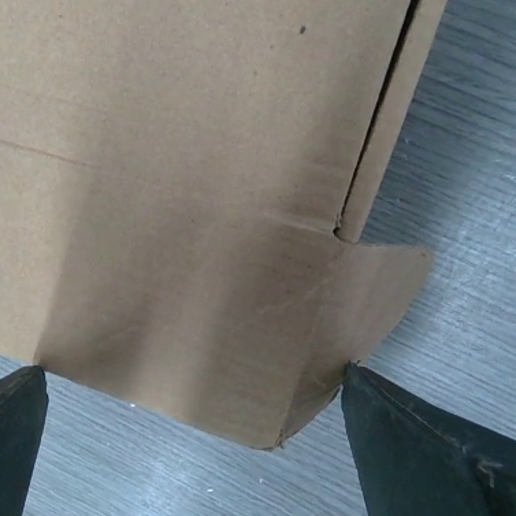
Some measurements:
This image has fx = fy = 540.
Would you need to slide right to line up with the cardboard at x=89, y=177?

No.

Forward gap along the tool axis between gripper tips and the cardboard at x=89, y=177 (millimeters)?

19 millimeters.

